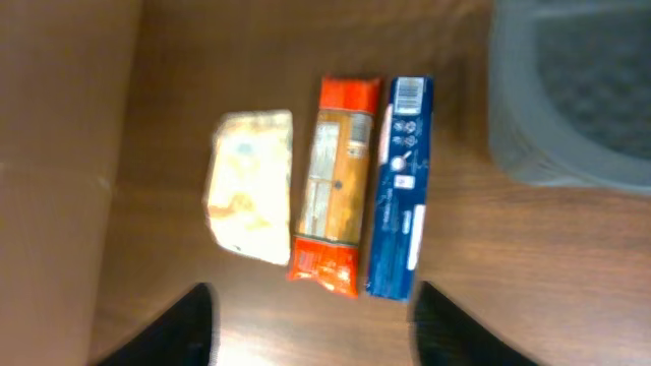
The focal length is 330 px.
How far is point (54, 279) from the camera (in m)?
0.52
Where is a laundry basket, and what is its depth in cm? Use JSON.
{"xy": [571, 90], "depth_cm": 40.2}
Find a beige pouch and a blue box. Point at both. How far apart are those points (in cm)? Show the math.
Beige pouch: at (249, 173), depth: about 51.4 cm
Blue box: at (405, 137), depth: about 39.8 cm
Offset across the image: about 21.8 cm
Depth offset = 51.4 - 39.8 = 11.6 cm
Distance = sqrt(offset across the image^2 + depth offset^2) = sqrt(21.8^2 + 11.6^2) = 24.7 cm
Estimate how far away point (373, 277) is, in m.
0.38
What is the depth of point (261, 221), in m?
0.49
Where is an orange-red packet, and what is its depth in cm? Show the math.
Pixel: (329, 230)
Edges: (322, 285), (345, 79)
Size in pixels = sqrt((345 - 322)^2 + (285 - 79)^2) = 207 px
Actual size: about 28.8 cm
Distance = focal length * actual size / size in pixels = 330 * 28.8 / 207 = 45.9 cm
